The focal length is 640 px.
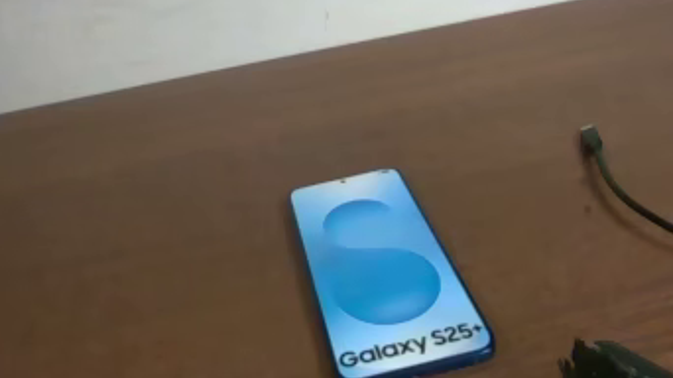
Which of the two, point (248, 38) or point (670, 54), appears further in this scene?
point (248, 38)

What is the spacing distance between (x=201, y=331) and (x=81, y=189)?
0.620 feet

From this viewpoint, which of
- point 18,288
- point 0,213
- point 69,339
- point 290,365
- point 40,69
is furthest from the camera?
point 40,69

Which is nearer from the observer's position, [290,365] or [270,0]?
[290,365]

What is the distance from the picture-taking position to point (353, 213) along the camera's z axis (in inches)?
15.60

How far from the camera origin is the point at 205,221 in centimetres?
41.6

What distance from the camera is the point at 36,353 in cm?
33.6

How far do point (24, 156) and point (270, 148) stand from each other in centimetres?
21.5

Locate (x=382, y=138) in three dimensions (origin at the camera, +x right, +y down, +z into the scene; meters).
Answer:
(0.033, -0.038, 0.477)

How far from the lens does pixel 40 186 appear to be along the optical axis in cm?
47.7

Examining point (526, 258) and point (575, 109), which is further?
point (575, 109)

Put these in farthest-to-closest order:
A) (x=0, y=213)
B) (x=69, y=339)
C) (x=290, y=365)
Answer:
(x=0, y=213) → (x=69, y=339) → (x=290, y=365)

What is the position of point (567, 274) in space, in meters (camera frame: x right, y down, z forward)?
(0.120, 0.044, 0.347)

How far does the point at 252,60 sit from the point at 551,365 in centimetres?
42.0

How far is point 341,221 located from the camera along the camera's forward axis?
390mm

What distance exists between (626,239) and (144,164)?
1.090ft

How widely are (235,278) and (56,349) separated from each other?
103 mm

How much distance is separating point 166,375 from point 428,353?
12.8 centimetres

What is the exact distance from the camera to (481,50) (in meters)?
0.584

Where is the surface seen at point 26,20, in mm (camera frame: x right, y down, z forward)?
(-284, -154, 555)

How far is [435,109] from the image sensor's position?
504 mm

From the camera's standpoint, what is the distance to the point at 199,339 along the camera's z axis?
333 mm

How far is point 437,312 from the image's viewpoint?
1.065ft
